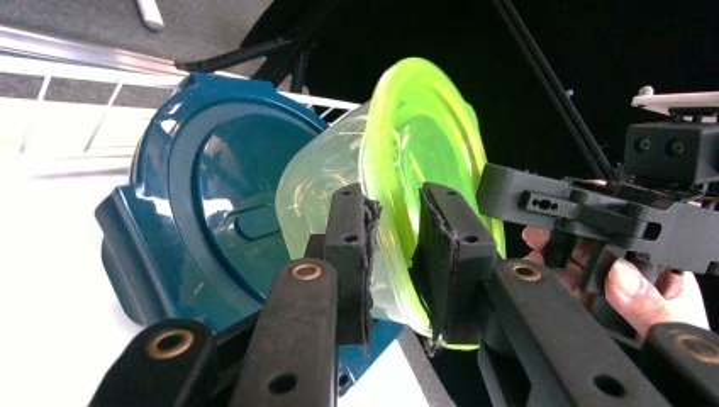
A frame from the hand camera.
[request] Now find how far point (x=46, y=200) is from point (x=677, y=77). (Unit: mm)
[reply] 1210 millimeters
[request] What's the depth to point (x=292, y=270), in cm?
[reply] 7.1 centimeters
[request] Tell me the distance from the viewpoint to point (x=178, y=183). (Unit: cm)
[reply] 13.5 centimeters
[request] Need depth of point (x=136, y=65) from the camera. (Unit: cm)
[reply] 130.9 centimeters
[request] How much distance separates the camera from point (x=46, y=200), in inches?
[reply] 6.4 inches
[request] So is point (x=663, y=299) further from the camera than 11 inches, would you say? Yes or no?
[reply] no
